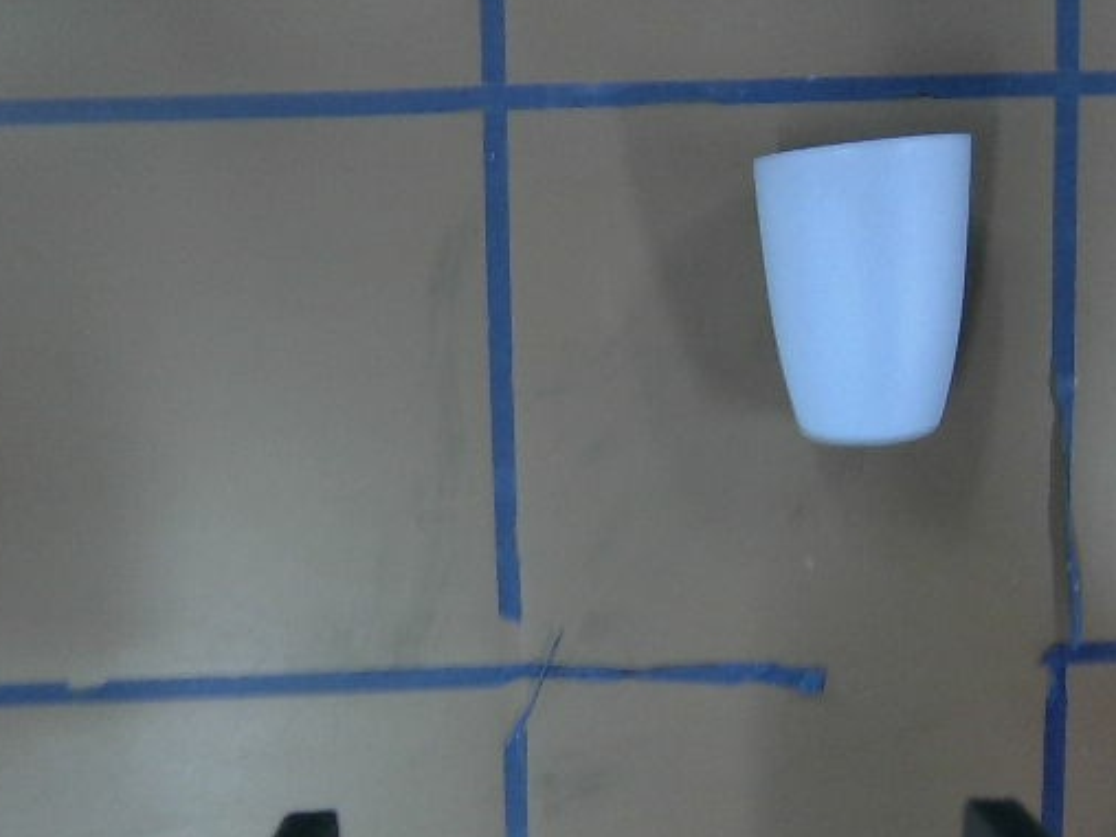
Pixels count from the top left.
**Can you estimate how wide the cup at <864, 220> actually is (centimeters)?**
Around 7.0 centimeters across.

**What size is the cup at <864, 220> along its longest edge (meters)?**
Somewhere around 0.109 meters.

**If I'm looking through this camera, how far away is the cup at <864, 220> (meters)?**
The depth is 0.358 meters.

